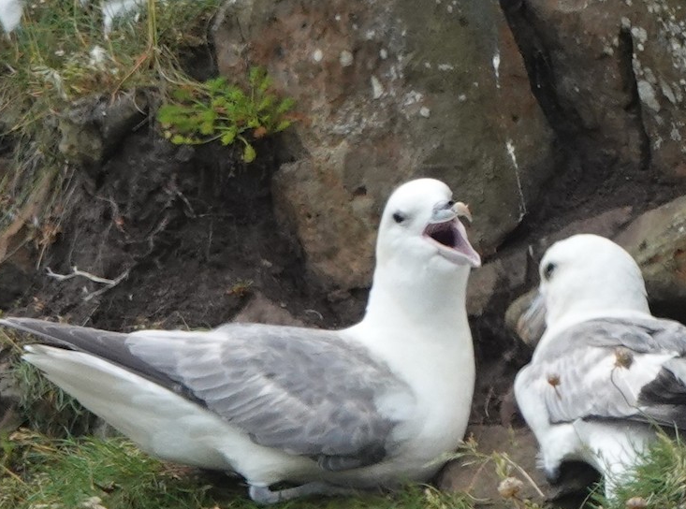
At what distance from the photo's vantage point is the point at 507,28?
5.39 meters

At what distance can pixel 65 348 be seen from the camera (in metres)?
4.88

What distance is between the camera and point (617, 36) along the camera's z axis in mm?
5200

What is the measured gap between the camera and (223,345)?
4555 millimetres

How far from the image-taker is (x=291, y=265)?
18.1 ft

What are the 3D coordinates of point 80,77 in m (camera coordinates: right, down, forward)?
(-0.89, -0.61, 5.55)

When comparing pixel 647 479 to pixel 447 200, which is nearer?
pixel 647 479

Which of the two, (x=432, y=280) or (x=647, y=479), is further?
(x=432, y=280)

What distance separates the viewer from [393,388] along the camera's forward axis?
4524mm

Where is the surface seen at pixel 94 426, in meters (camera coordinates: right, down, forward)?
(-0.82, 0.57, 5.33)

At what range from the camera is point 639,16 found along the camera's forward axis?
5.09 metres

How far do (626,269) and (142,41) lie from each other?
6.25 ft

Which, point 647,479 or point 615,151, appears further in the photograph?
point 615,151

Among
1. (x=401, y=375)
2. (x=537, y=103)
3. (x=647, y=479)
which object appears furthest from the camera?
(x=537, y=103)

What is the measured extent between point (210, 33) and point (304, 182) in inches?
25.6

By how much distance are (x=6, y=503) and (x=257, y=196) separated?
1.34m

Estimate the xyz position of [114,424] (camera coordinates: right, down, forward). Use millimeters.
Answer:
(-653, 487, 4628)

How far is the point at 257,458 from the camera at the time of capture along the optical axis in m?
4.46

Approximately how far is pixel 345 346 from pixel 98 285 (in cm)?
120

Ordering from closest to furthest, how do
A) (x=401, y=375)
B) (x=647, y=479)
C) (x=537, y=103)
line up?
(x=647, y=479), (x=401, y=375), (x=537, y=103)

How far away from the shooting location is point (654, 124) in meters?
5.20

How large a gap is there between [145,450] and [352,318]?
106 centimetres

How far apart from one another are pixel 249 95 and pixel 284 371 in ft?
4.25
